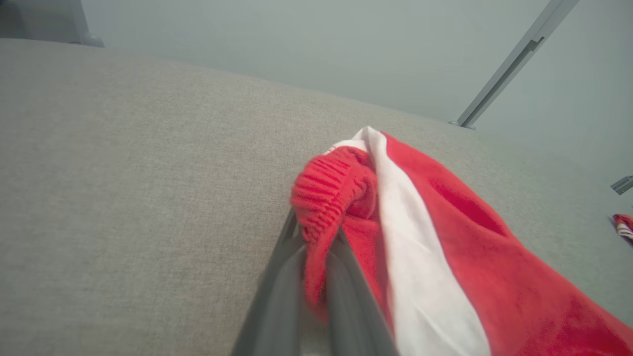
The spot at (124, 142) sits 17.3 cm from the camera.
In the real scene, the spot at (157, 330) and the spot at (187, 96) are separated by 20.4 cm, point to point.
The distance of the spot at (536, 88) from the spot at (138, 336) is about 96.5 cm.
